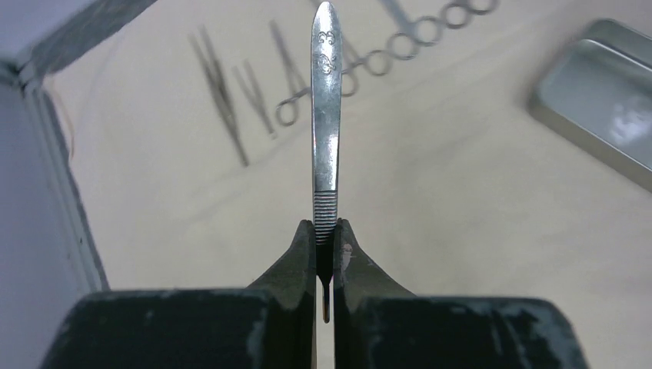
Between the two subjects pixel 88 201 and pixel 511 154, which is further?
pixel 88 201

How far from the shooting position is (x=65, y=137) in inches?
16.67

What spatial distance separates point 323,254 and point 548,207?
25.6cm

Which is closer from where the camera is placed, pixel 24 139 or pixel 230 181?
pixel 230 181

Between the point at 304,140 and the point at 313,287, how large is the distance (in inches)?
10.63

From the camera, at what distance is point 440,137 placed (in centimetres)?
30.8

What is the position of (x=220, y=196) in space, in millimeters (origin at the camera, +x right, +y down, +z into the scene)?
(-118, 11, 352)

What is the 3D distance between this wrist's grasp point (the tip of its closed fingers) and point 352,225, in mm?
167

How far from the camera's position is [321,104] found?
0.106 metres

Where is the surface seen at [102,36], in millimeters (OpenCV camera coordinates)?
(-306, -199, 440)

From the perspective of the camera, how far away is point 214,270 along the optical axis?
0.340 metres

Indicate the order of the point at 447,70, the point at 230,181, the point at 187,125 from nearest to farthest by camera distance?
the point at 447,70 < the point at 230,181 < the point at 187,125

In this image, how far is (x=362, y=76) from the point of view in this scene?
336 mm

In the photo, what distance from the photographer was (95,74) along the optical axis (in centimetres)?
42.7

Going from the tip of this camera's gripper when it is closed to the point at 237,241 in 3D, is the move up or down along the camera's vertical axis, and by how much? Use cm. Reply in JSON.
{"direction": "down", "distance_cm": 3.8}

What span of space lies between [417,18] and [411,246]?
0.739 ft

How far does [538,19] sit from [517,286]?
0.242 m

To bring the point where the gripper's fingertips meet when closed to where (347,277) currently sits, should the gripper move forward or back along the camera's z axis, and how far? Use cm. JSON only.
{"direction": "back", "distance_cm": 6.6}

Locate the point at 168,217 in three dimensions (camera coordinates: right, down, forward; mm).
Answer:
(-178, 35, 364)

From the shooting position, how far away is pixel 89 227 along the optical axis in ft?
1.276

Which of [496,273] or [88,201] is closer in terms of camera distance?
[496,273]

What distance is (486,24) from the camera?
0.315 m

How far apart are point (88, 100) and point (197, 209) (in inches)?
8.93

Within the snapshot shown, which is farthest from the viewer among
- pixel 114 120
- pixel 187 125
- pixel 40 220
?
pixel 40 220

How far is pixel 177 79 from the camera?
0.392 m

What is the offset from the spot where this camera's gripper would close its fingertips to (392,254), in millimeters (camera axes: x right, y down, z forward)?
(57, 43, 152)

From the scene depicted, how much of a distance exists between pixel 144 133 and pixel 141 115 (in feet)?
0.079
